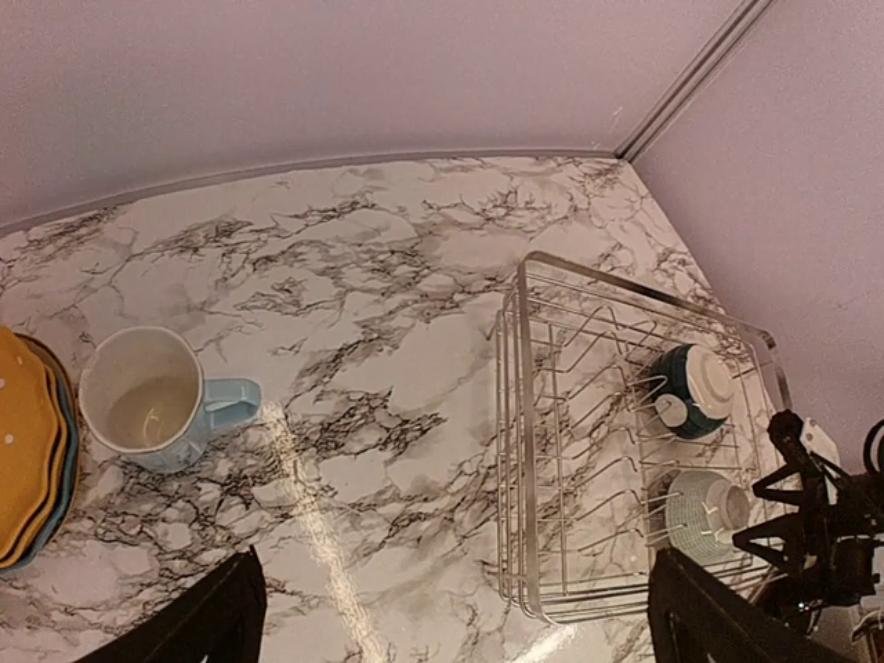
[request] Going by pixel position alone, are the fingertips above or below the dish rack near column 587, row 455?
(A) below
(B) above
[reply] (A)
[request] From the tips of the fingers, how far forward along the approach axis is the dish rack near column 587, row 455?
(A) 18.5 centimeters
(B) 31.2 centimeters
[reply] (B)
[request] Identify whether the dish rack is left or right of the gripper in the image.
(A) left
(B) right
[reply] (B)
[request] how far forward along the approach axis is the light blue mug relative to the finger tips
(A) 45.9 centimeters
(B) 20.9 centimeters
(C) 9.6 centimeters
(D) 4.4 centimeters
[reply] (B)
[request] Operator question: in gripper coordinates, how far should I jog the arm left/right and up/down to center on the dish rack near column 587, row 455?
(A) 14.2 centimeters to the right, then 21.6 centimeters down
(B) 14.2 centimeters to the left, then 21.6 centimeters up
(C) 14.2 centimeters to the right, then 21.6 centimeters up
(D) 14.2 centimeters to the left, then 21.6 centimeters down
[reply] (A)
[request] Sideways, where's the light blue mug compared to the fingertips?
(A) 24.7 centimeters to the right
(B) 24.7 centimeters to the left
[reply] (B)
